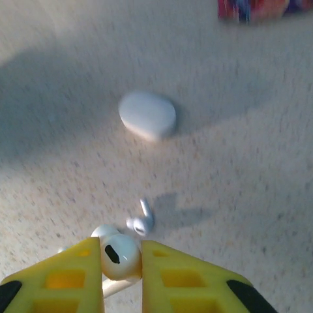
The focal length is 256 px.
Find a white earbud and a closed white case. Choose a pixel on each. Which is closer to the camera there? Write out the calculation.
White earbud: at (119, 258), depth ≈ 8.4 cm
Closed white case: at (147, 115), depth ≈ 24.7 cm
Compare the depths: 8.4 < 24.7
Answer: white earbud
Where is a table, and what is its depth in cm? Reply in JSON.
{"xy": [248, 195], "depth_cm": 22.4}
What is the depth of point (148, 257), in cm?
7.6
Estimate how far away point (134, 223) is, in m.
0.226
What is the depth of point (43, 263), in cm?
7.2
